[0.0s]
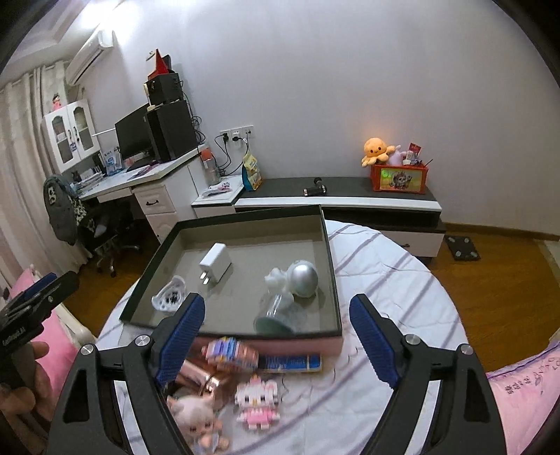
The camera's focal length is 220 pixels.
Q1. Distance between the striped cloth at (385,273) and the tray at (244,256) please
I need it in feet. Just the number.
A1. 0.8

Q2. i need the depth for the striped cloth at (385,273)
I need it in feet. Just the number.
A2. 0.9

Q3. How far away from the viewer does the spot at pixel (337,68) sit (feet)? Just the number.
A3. 3.0

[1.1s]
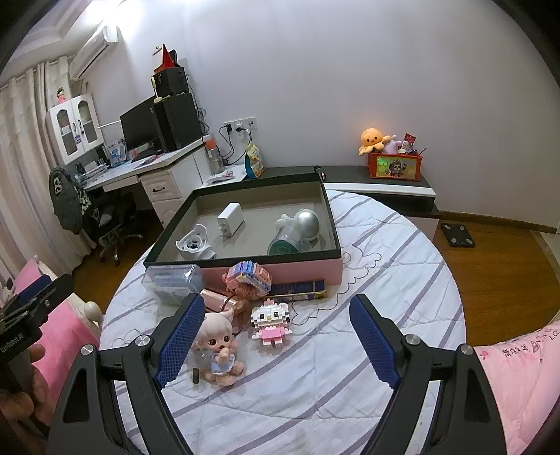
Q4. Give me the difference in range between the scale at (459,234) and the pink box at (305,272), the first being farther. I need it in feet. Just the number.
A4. 3.0

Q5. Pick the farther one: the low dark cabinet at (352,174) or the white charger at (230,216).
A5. low dark cabinet

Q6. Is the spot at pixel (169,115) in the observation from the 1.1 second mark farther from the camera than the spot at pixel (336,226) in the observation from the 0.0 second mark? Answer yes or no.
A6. Yes

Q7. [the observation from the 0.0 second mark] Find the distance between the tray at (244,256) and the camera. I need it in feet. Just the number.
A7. 1.2

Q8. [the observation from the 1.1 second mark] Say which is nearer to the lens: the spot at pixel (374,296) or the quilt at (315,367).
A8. quilt at (315,367)

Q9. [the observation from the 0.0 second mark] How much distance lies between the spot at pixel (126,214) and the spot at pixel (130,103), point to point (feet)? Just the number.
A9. 3.4

